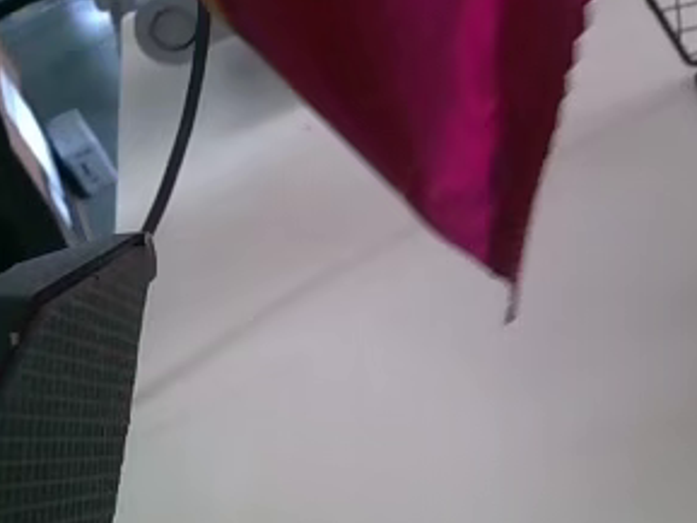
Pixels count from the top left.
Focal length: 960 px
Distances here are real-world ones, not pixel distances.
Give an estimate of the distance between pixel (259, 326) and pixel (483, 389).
4.0 inches
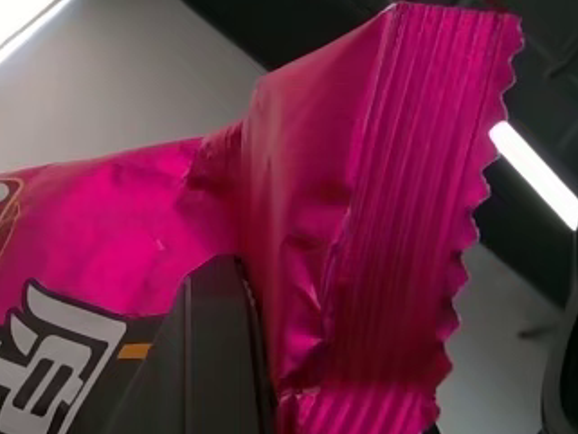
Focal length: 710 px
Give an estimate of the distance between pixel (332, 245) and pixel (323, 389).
0.6 inches
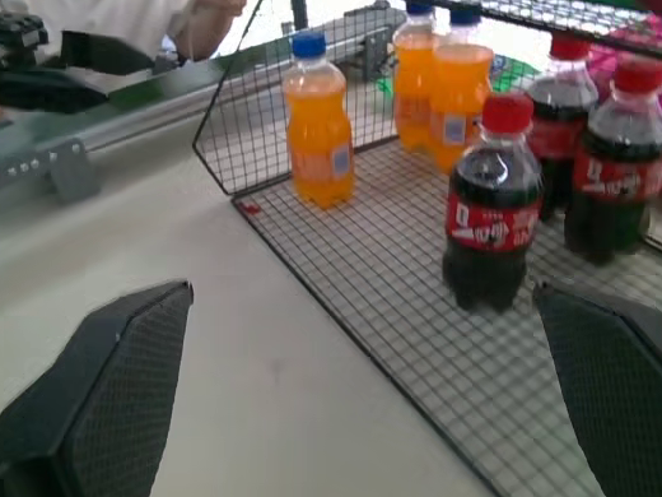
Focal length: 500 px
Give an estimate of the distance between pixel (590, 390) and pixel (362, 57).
29.1 inches
